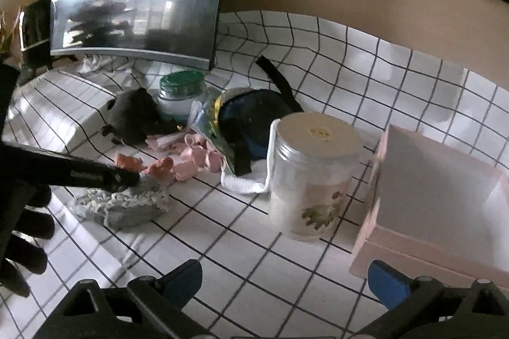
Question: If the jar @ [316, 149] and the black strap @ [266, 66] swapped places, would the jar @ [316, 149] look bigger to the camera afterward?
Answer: no

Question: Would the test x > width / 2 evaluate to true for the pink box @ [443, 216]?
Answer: yes

